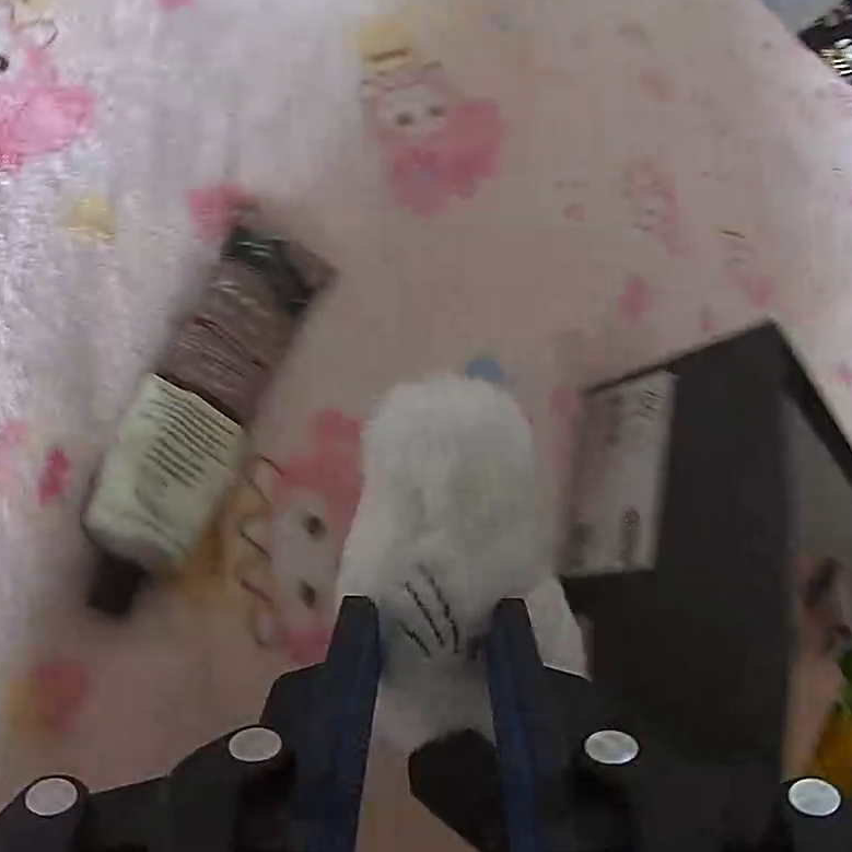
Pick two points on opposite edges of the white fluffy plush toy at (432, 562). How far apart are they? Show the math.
Actual size ≈ 4.0 cm
Edge pixels: (339, 585), (543, 536)
Apparent size = sqrt((543 - 339)^2 + (585 - 536)^2) = 210 px
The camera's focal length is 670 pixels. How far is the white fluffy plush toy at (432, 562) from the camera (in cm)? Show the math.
Depth = focal length * actual size / apparent size = 670 * 4.0 / 210 = 12.8 cm
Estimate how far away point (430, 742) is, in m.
0.123
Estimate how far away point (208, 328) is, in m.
0.192
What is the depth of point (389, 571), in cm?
12.1
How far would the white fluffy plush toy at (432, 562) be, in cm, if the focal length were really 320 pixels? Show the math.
Depth = focal length * actual size / apparent size = 320 * 4.0 / 210 = 6.1 cm
